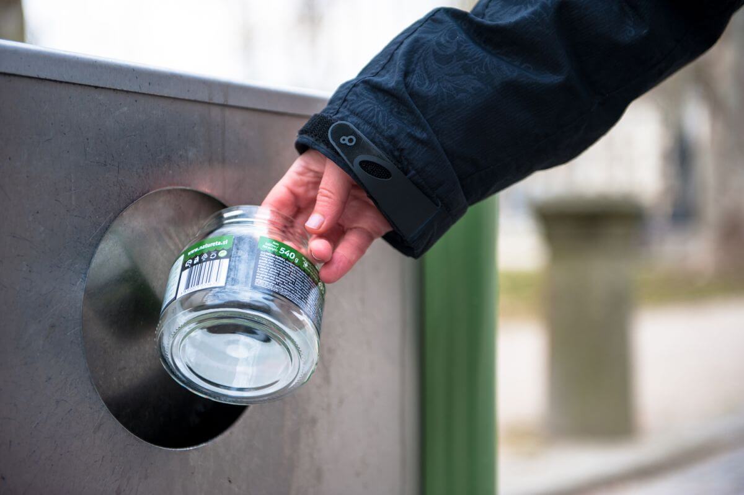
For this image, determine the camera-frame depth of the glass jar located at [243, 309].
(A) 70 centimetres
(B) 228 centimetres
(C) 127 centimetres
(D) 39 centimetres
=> A
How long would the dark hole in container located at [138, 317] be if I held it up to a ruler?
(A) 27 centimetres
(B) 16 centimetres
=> B
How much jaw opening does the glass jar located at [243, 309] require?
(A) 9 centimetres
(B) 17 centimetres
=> A
